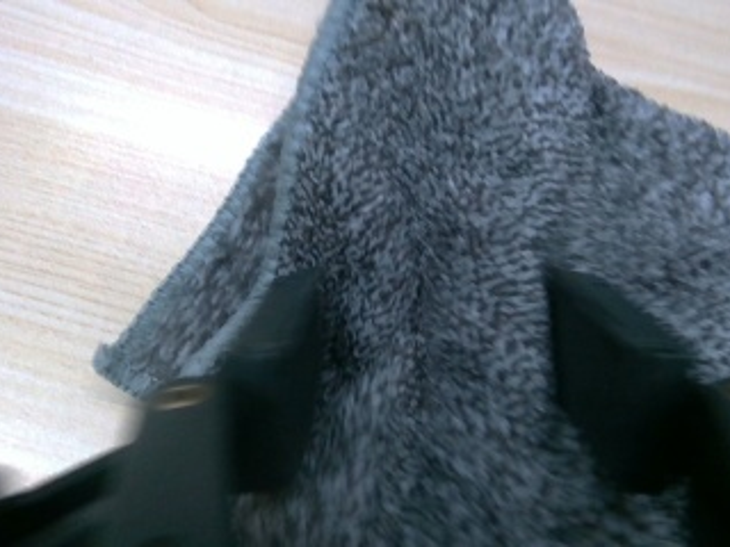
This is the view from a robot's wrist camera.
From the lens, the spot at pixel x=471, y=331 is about 3.9 inches away.
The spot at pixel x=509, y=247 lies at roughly 4.3 inches from the camera.
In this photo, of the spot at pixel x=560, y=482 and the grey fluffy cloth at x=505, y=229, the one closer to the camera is the spot at pixel x=560, y=482.
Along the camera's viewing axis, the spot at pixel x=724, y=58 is 6.1 inches out.
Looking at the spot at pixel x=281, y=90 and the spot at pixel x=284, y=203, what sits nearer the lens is the spot at pixel x=284, y=203.
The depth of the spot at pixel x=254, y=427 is 2.7 inches.
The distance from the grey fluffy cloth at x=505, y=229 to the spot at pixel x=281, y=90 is 3.1 inches.
